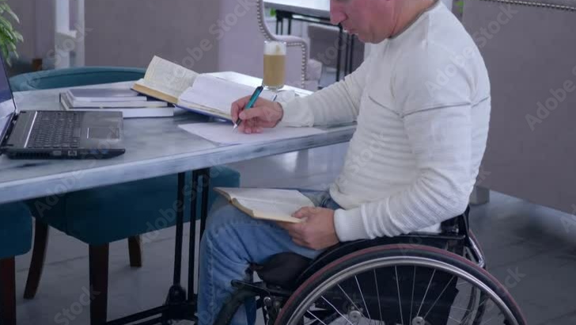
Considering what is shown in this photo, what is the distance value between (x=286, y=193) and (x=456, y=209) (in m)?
0.41

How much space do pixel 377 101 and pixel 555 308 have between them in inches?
51.6

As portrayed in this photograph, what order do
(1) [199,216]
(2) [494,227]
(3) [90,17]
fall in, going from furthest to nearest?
(3) [90,17]
(2) [494,227]
(1) [199,216]

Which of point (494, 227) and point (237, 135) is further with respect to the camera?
point (494, 227)

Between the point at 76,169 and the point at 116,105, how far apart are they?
0.49 m

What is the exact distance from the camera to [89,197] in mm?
1900

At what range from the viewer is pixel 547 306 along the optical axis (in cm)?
253

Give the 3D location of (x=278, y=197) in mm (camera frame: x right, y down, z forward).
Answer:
(-20, 72, 1668)

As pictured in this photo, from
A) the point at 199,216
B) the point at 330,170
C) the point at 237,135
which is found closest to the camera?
the point at 237,135

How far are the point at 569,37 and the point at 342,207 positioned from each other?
1.74 m

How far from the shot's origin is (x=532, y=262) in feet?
9.44

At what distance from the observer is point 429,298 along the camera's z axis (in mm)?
1465

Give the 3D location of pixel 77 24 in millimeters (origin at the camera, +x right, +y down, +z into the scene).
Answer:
(-1352, -881, 5153)

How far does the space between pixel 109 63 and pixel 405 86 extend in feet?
11.4

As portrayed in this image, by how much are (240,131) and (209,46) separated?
230 centimetres

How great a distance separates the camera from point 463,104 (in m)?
1.39

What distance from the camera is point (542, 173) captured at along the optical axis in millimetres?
3137

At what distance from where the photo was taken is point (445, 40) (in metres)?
1.44

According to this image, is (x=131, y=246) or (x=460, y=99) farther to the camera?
(x=131, y=246)

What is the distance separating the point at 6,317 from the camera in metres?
1.92

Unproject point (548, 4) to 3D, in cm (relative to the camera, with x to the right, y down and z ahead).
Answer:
(96, -58, 302)

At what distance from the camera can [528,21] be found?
310 centimetres

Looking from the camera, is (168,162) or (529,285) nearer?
(168,162)
